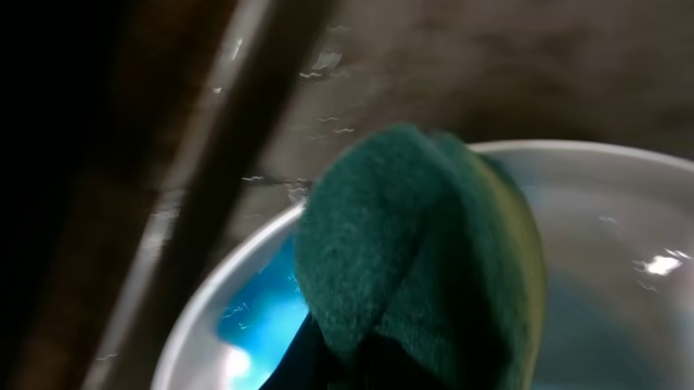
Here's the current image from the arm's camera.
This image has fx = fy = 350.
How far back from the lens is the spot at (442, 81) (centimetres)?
Around 8.8 centimeters
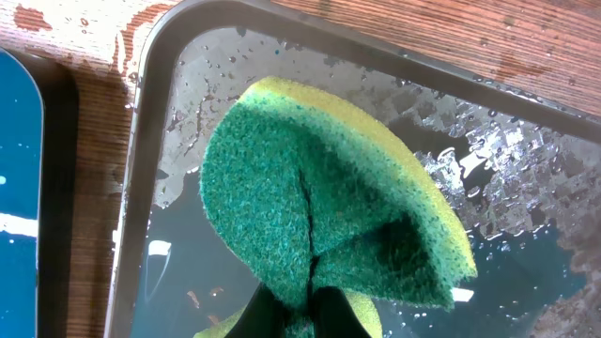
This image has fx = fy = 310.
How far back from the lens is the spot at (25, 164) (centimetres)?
Around 17.7 centimeters
